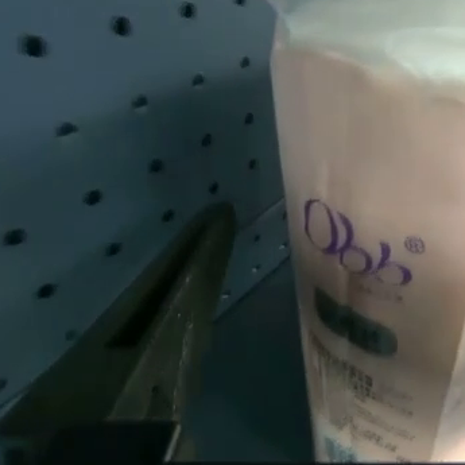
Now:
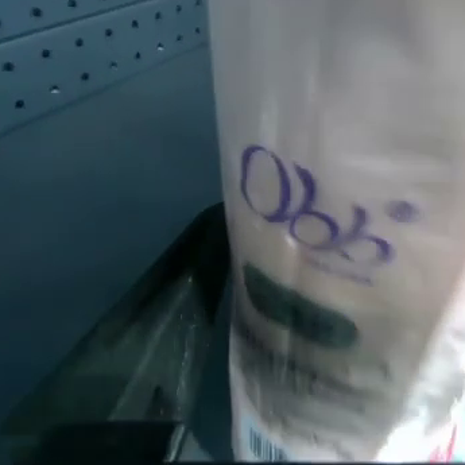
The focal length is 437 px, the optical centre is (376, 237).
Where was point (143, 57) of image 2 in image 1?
hidden
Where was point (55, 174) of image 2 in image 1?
hidden
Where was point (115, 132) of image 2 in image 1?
hidden
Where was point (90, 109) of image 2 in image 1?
hidden
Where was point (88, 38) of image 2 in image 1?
hidden
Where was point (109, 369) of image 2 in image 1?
on the gripper
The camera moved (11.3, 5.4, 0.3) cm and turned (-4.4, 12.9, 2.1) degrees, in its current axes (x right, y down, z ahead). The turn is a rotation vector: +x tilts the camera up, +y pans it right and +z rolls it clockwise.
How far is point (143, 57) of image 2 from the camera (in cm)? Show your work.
Same point in image 1: hidden, so can't triangulate
Estimated depth ≈ 35.4 cm
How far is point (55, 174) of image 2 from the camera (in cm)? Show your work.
Same point in image 1: hidden, so can't triangulate
Estimated depth ≈ 26.4 cm
